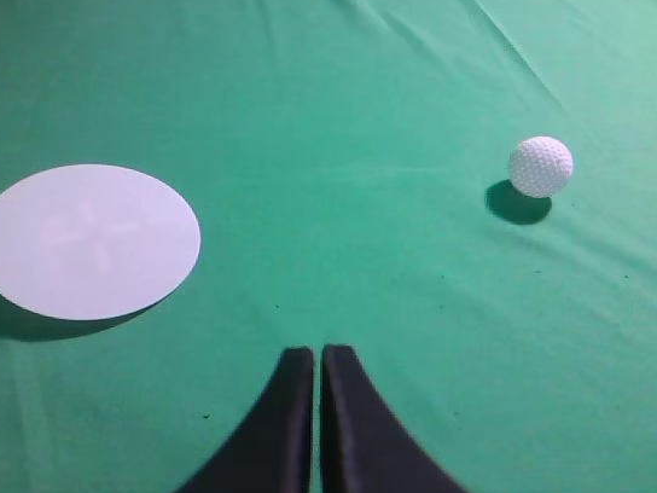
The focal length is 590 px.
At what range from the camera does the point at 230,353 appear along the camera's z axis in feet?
0.987

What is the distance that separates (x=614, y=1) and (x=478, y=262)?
461 mm

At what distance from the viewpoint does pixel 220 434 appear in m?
0.270

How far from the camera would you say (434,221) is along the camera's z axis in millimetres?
384

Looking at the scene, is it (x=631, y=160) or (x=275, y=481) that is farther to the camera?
(x=631, y=160)

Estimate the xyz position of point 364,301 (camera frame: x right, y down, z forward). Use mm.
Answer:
(20, 31, 333)

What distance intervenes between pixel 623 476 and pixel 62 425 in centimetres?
25.3

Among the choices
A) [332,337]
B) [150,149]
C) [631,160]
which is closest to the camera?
[332,337]

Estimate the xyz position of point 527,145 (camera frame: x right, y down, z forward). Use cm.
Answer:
(12.8, -6.5, 39.0)

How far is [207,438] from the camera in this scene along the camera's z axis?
26.8 centimetres

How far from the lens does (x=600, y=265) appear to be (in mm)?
368

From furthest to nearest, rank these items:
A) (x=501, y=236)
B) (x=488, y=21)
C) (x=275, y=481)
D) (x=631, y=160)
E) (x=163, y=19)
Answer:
(x=488, y=21), (x=163, y=19), (x=631, y=160), (x=501, y=236), (x=275, y=481)

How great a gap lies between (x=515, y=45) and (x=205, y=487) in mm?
573

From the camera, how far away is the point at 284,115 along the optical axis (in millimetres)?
454

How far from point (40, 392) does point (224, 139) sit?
0.709 ft

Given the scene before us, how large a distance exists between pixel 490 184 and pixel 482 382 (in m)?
0.161

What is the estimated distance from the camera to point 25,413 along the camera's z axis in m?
0.268

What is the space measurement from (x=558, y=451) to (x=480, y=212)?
16.2 cm

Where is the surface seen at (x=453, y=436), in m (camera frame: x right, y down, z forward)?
(0.058, 0.089, 0.282)

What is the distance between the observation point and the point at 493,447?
0.281m

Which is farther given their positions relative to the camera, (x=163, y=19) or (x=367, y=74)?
(x=163, y=19)

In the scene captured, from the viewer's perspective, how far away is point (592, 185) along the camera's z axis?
16.65 inches

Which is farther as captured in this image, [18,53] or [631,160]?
[18,53]
